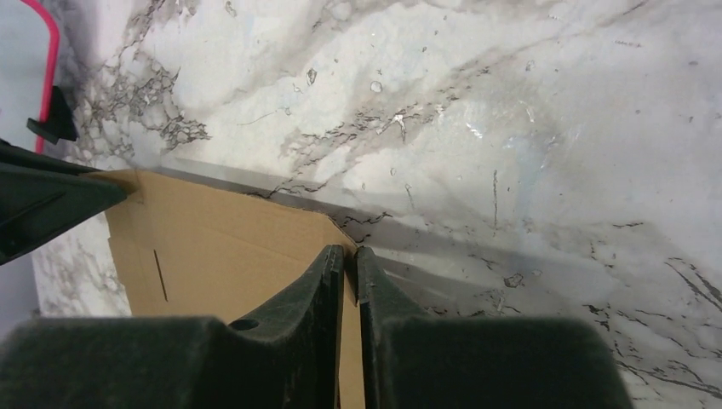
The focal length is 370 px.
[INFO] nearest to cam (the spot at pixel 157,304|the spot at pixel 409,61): spot at pixel 409,61
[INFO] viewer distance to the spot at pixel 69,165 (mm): 274
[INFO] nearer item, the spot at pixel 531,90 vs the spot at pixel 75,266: spot at pixel 531,90
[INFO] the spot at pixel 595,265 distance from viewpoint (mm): 129
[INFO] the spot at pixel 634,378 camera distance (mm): 127
